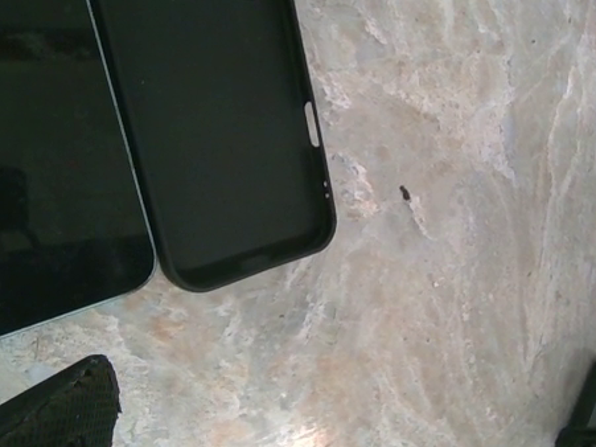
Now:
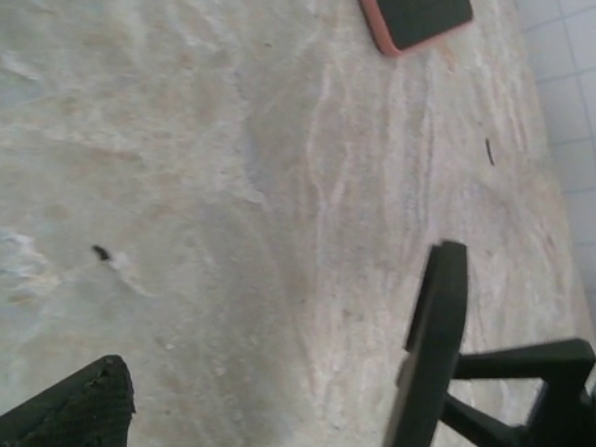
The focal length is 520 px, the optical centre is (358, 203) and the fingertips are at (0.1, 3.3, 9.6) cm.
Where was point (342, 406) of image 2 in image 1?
[544, 378]
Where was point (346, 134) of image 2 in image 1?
[579, 132]
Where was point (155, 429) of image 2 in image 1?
[418, 350]
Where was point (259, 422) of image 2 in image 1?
[485, 371]
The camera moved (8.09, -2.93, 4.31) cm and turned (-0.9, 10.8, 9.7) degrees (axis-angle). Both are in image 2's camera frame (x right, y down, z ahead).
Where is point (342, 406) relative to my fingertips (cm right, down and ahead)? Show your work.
Same point in image 1: (544, 378)
Lens distortion: small
Corrected for the turn = (544, 378) rotated by (0.9, -10.8, -9.7) degrees = (463, 336)
Shift in x = 463 − 342 = 121 px
Pixels from centre = 463 − 358 = 105 px
Depth = (focal length × move right − pixels from centre × move ahead) ÷ shift = (520 × 8.09 − 105 × 4.31) ÷ 121 = (4206.8 − 452.55) ÷ 121 = 3754.25 ÷ 121 = 31.0 cm
Right of the camera = (x − centre x) × depth ÷ focal length = (342 − 358) × 31.0 ÷ 520 = -1.0 cm
Down from the camera = (y − centre y) × depth ÷ focal length = (406 − 203) × 31.0 ÷ 520 = 12.1 cm
From the fingertips = (right, down, depth) − fingertips = (-1.0, 12.1, 31.0) − (0.1, 3.3, 9.6) = (-1.1, 8.8, 21.4) cm
Between the fingers? no
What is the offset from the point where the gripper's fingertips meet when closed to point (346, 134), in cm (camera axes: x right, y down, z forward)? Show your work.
Same point in image 1: (579, 132)
Lens distortion: small
Corrected for the turn = (579, 132) rotated by (0.9, -10.8, -9.7) degrees = (457, 102)
Shift in x = 457 − 346 = 111 px
Pixels from centre = 457 − 358 = 99 px
Depth = (focal length × move right − pixels from centre × move ahead) ÷ shift = (520 × 8.09 − 99 × 4.31) ÷ 111 = (4206.8 − 426.69) ÷ 111 = 3780.11 ÷ 111 = 34.1 cm
Right of the camera = (x − centre x) × depth ÷ focal length = (346 − 358) × 34.1 ÷ 520 = -0.8 cm
Down from the camera = (y − centre y) × depth ÷ focal length = (134 − 203) × 34.1 ÷ 520 = -4.5 cm
From the fingertips = (right, down, depth) − fingertips = (-0.8, -4.5, 34.1) − (0.1, 3.3, 9.6) = (-0.9, -7.8, 24.5) cm
Between the fingers? no
